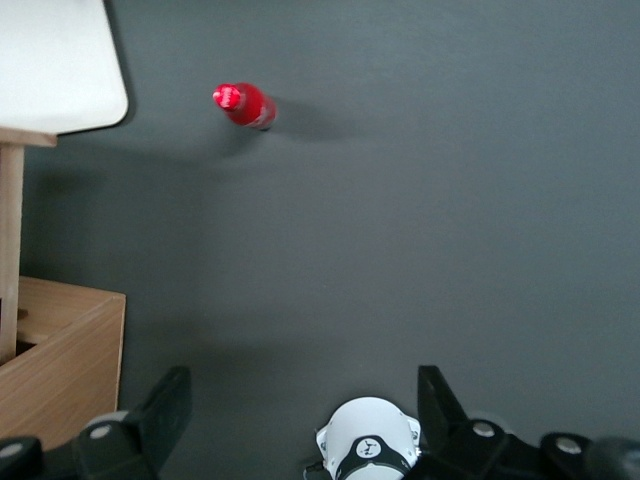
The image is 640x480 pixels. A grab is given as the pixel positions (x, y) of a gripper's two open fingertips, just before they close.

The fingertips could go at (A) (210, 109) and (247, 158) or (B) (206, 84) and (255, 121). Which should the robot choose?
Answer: B

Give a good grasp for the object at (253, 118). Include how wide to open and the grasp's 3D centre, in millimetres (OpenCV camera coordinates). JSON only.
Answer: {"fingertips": [[218, 75], [243, 128]], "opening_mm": 66, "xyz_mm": [-110, -163, 452]}

